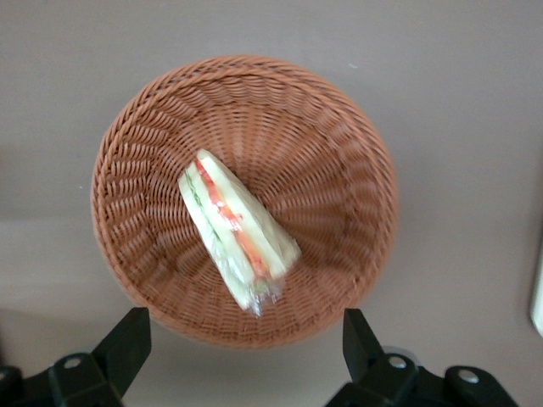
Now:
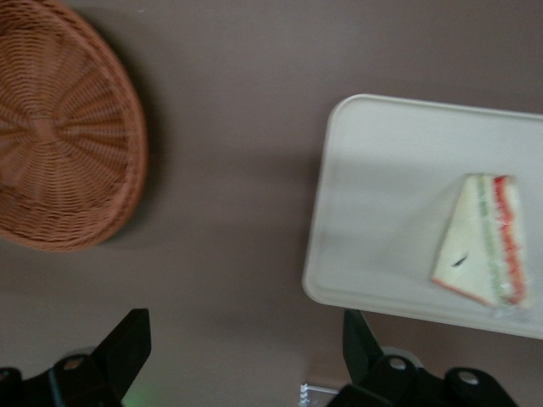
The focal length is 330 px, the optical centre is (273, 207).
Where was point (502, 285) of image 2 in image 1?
out of view
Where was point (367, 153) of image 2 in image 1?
out of view
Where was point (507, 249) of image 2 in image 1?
out of view
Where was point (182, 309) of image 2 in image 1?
hidden
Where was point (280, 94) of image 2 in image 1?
[510, 130]
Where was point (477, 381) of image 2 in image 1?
on the gripper
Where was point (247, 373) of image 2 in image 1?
out of view
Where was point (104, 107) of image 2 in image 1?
[318, 174]
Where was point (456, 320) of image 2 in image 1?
out of view
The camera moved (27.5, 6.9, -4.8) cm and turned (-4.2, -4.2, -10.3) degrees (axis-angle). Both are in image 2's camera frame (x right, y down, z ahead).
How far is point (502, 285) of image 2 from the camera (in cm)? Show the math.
In image 1: out of view, so can't triangulate
Depth ≈ 40.5 cm
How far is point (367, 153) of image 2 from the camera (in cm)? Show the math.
In image 1: out of view, so can't triangulate
Depth ≈ 37.2 cm
